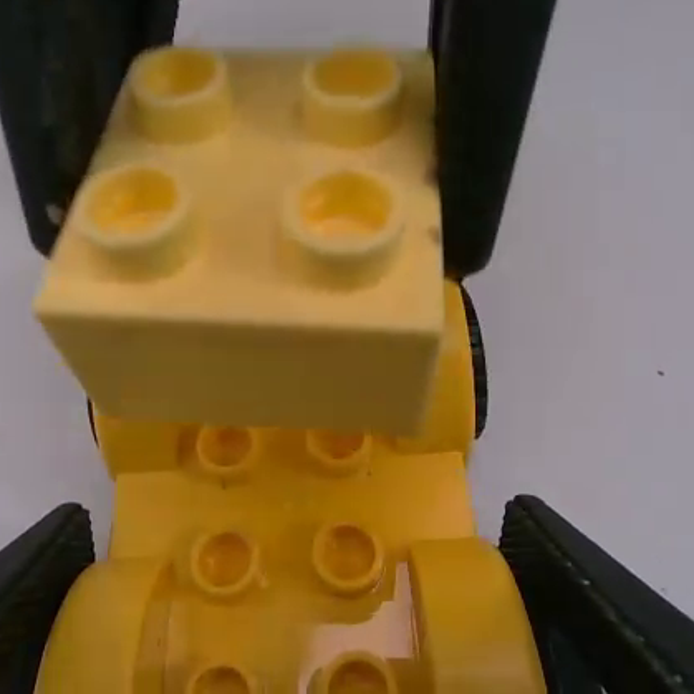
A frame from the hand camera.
Starting at the pale yellow block at (231, 330) and applying the offset to the black wheel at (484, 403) twice, on which side of the black wheel do you land, left or right?
right

Is a left pan the correct fix for the pale yellow block at (231, 330) being off-centre?
yes

If the photo were rotated a quarter turn counterclockwise, would the black wheel end up nearer the top or bottom?
top

